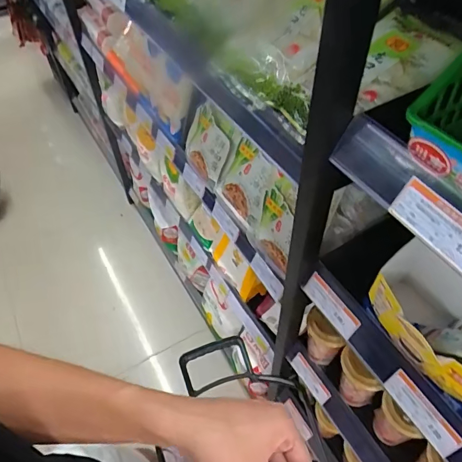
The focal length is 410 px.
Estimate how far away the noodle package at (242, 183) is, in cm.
74.4
